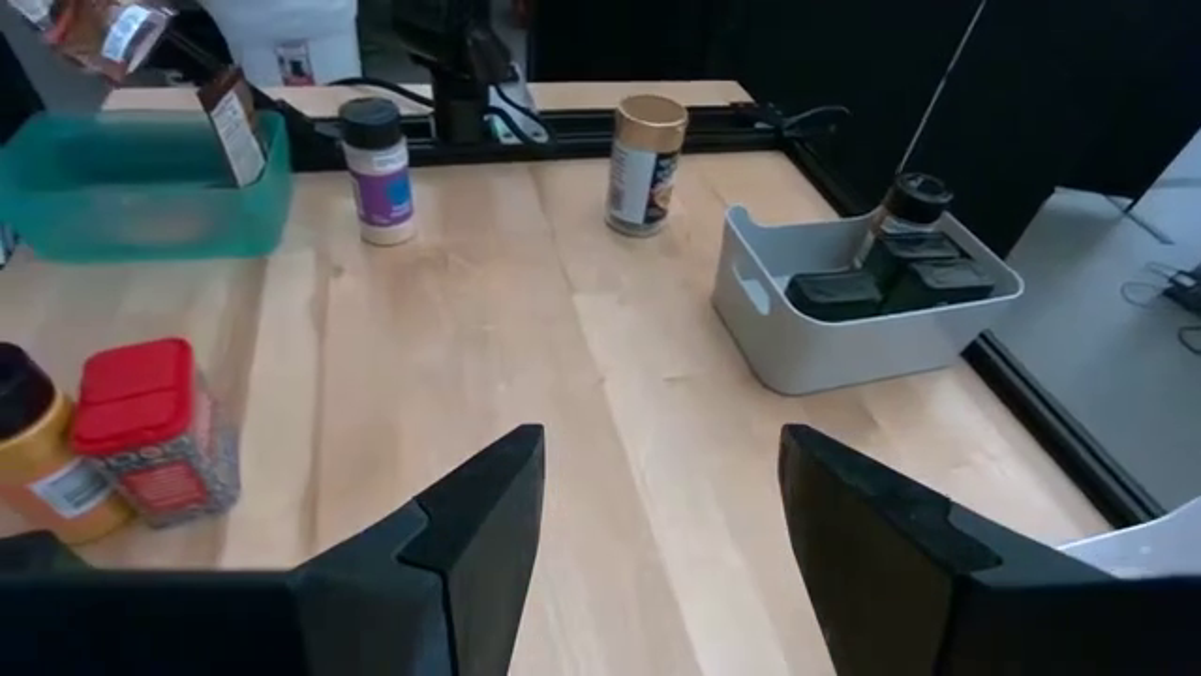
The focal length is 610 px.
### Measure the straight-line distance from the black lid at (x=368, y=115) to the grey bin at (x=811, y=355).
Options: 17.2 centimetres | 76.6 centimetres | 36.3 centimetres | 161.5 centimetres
36.3 centimetres

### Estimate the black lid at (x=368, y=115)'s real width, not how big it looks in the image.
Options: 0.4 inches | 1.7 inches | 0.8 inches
1.7 inches

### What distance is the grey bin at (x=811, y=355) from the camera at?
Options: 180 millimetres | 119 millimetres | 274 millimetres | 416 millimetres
416 millimetres

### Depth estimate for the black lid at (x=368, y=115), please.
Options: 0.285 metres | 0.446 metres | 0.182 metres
0.446 metres

